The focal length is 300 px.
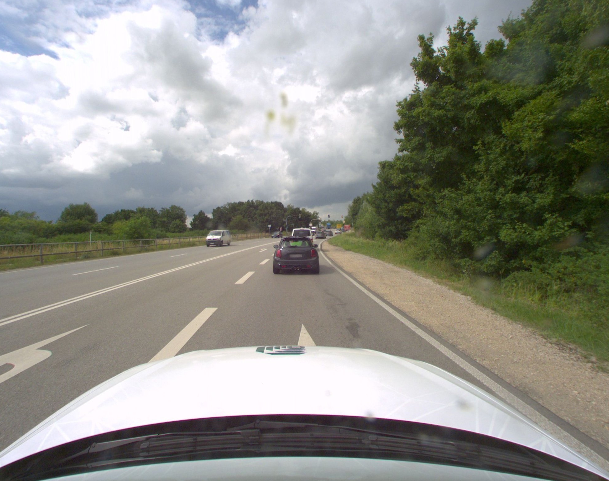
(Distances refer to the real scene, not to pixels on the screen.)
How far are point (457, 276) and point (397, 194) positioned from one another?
17.2m

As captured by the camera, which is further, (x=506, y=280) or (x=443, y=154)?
(x=443, y=154)

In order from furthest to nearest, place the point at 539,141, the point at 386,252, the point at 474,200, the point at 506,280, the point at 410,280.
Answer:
the point at 386,252, the point at 410,280, the point at 474,200, the point at 506,280, the point at 539,141

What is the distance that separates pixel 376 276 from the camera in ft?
36.8

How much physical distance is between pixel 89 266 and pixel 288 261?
11.5 m

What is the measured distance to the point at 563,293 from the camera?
296 inches

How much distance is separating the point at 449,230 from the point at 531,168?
2.98 meters

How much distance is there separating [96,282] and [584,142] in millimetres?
13979

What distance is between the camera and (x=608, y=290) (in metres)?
5.20

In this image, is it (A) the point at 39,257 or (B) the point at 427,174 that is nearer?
(B) the point at 427,174

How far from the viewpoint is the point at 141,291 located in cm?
782

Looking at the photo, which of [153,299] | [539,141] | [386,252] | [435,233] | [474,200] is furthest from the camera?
[386,252]

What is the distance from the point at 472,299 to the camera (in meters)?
7.92

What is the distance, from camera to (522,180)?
401 inches

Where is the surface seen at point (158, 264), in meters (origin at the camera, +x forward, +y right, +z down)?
(15.38, -7.83, 1.26)

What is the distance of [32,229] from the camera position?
44743mm

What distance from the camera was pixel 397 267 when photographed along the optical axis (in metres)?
15.0

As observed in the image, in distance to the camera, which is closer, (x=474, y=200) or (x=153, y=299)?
(x=153, y=299)

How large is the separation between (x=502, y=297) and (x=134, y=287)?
31.8ft

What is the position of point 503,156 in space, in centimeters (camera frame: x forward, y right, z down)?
(1028, 634, -269)

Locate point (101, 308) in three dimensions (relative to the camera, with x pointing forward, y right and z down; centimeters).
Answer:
(591, -424, 140)

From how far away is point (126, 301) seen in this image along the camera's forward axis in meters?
6.55

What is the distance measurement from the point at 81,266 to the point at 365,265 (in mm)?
14676
